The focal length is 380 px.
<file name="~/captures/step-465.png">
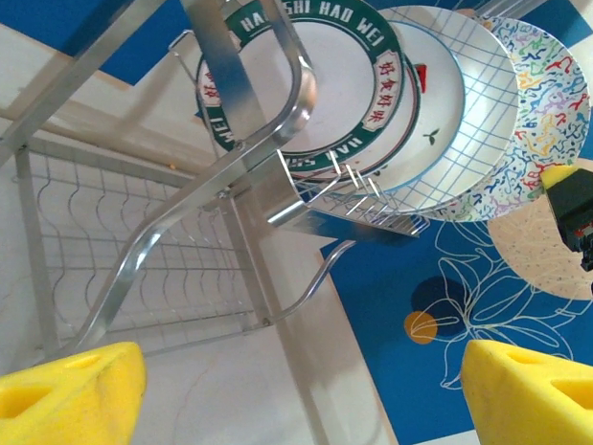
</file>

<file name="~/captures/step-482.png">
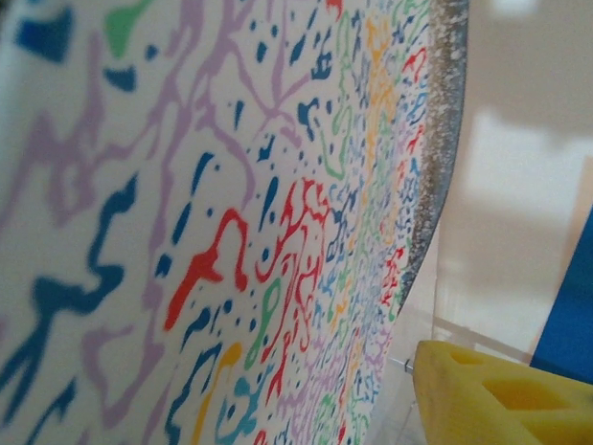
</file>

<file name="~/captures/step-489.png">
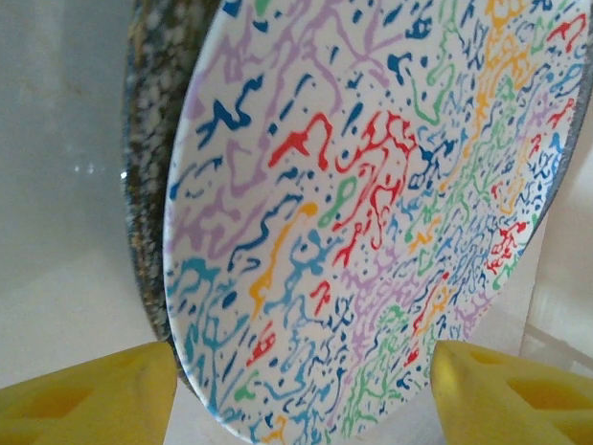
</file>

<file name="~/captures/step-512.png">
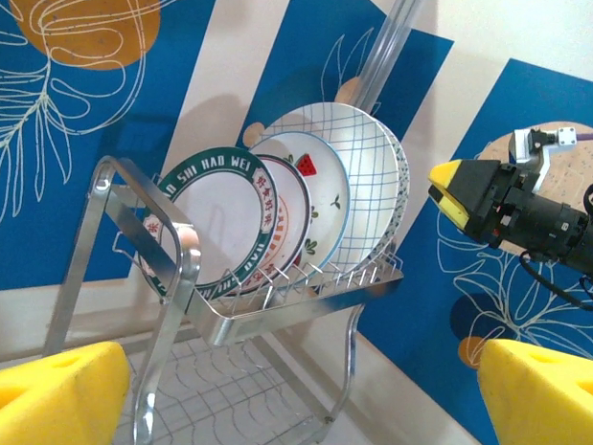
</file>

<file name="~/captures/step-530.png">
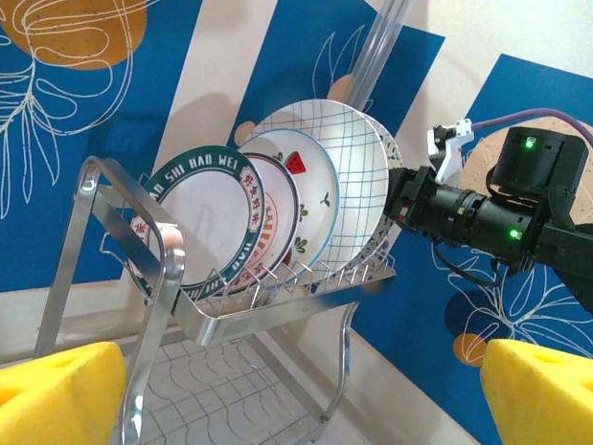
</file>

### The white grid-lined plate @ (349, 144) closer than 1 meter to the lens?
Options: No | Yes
Yes

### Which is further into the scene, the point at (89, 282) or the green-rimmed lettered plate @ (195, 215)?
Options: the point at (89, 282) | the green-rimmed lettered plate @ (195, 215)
the point at (89, 282)

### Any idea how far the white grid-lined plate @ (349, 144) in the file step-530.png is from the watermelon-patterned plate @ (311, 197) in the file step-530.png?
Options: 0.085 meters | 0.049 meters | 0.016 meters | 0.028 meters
0.085 meters

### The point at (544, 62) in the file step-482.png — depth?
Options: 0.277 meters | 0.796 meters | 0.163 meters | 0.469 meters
0.277 meters

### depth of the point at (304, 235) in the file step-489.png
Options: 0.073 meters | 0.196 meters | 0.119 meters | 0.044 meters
0.119 meters

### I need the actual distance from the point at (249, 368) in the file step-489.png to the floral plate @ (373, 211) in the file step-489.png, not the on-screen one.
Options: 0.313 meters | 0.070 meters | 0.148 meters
0.070 meters

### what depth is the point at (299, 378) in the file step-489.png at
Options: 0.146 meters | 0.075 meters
0.146 meters

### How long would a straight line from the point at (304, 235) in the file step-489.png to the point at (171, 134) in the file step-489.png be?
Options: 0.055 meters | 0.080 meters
0.055 meters

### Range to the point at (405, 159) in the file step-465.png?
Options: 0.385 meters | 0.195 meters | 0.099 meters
0.385 meters

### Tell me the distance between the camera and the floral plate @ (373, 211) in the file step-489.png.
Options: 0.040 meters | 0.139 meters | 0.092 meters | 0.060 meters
0.139 meters

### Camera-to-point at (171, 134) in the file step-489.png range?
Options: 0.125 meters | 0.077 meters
0.077 meters

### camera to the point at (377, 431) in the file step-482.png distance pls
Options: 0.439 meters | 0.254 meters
0.439 meters

